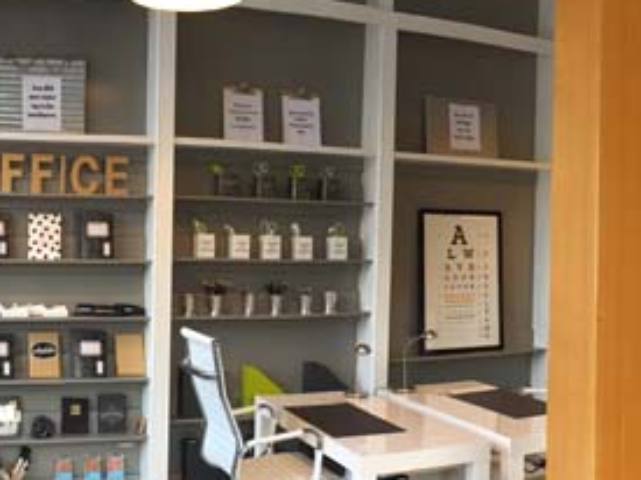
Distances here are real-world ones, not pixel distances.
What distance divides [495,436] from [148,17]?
9.46 ft

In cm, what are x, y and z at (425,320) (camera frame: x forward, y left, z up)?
(588, -64, -49)

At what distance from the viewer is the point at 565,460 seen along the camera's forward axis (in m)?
2.80

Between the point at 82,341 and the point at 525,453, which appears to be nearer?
the point at 525,453

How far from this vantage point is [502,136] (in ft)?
20.6

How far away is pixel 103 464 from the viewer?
17.4 ft

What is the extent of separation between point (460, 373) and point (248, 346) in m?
1.42

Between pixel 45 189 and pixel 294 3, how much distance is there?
161cm

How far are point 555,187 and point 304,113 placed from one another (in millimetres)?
2895

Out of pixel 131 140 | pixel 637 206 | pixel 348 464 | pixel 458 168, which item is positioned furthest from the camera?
pixel 458 168

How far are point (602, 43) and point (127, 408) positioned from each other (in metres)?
3.50

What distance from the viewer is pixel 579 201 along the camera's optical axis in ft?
9.01

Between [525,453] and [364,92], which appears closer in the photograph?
[525,453]

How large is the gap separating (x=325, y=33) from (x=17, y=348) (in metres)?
2.42

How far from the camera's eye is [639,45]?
2.78 meters

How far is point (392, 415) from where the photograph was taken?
454 centimetres

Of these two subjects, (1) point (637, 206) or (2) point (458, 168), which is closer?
(1) point (637, 206)

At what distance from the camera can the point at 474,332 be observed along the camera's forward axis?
604 cm

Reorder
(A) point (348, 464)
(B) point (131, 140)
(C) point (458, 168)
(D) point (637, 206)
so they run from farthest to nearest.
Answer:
(C) point (458, 168) → (B) point (131, 140) → (A) point (348, 464) → (D) point (637, 206)

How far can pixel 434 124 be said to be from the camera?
5954mm

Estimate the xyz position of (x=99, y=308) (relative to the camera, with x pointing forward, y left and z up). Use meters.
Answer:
(5.23, 1.13, -0.36)

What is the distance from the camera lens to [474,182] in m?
6.17

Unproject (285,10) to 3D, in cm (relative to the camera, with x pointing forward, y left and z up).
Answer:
(529, 17, 120)
